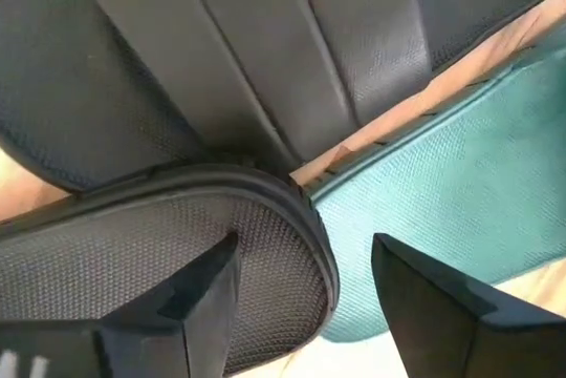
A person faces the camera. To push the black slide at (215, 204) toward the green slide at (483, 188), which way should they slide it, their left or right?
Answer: left
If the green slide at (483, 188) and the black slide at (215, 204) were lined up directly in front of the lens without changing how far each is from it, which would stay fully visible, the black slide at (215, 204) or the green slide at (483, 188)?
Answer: the black slide
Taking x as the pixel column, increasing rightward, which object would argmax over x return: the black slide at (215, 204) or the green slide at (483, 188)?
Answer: the green slide
